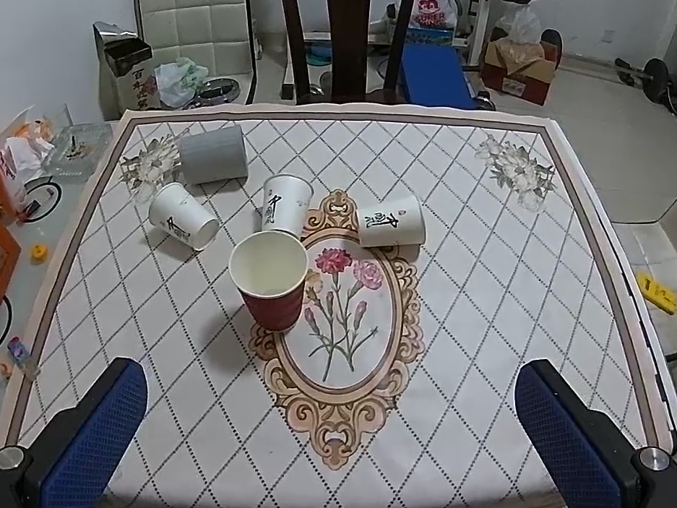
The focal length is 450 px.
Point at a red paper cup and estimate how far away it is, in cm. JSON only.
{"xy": [266, 264], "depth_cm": 50.0}
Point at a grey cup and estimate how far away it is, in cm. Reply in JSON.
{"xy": [210, 157], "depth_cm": 67.4}
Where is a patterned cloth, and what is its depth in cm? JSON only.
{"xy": [375, 414], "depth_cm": 48.7}
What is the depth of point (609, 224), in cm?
67.3
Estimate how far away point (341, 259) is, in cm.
63.1
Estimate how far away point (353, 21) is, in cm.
130.2
